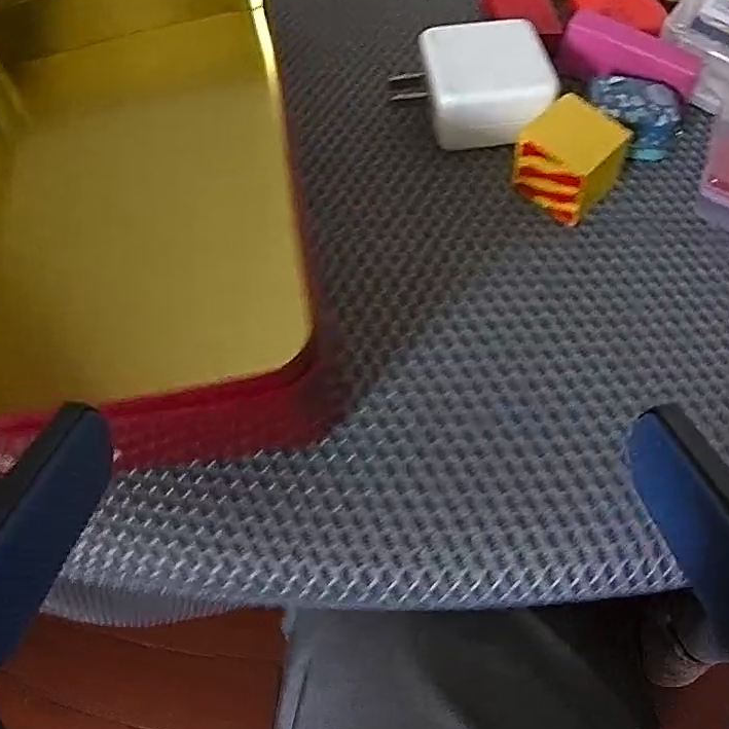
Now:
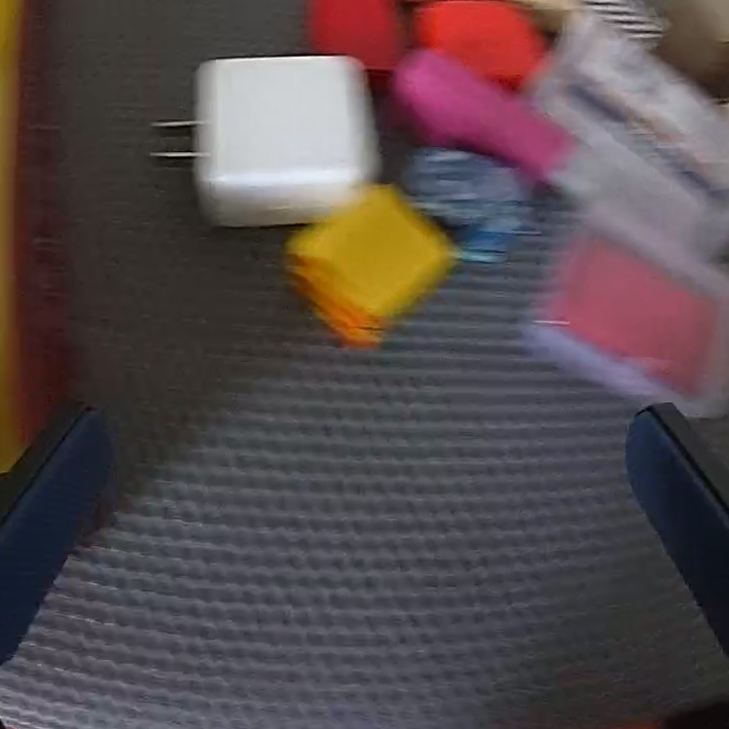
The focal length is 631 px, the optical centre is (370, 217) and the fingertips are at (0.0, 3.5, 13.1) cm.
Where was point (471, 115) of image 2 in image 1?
[625, 49]
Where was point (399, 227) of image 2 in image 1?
[594, 118]
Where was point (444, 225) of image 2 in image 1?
[624, 123]
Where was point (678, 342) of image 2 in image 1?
out of view
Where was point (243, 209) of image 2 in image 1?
[463, 128]
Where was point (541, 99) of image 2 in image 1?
[674, 38]
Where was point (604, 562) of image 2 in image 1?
out of view
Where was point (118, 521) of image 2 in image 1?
[393, 370]
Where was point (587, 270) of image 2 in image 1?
out of view
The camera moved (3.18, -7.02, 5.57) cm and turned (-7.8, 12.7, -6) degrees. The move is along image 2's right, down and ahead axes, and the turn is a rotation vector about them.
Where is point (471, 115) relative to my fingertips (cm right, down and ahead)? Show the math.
Match in image 1: (625, 49)
Lens distortion: too large to triangulate
Estimated depth ≈ 22.3 cm
Right of the camera = (x - centre x) · depth / focal length = (471 - 370) · 22.3 / 631 = 3.6 cm
Down from the camera = (y - centre y) · depth / focal length = (115 - 217) · 22.3 / 631 = -3.6 cm
Offset = (right, down, depth) - fingertips = (3.6, -3.6, 22.3) - (0.0, 3.5, 13.1) = (3.6, -7.1, 9.2) cm
Between the fingers? no
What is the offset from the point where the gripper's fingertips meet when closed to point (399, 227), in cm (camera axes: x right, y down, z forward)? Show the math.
Match in image 1: (594, 118)
Lens distortion: small
With the camera's turn undone = (594, 118) rotated by (7.8, -12.7, 6) degrees = (463, 52)
Parallax in y = 52 - 227 = -175 px
Pixels from centre = 52 - 217 = -165 px
Depth = (focal length · move down - pixels from centre · move ahead) / parallax = (631 · (-7.02) - (-165) · 5.57) / (-175) = (-4429.62 - (-919.05)) / (-175) = -3510.57 / (-175) = 20.1 cm
Right of the camera = (x - centre x) · depth / focal length = (399 - 370) · 20.1 / 631 = 0.9 cm
Down from the camera = (y - centre y) · depth / focal length = (227 - 217) · 20.1 / 631 = 0.3 cm
Offset = (right, down, depth) - fingertips = (0.9, 0.3, 20.1) - (0.0, 3.5, 13.1) = (0.9, -3.2, 7.0) cm
Between the fingers? no
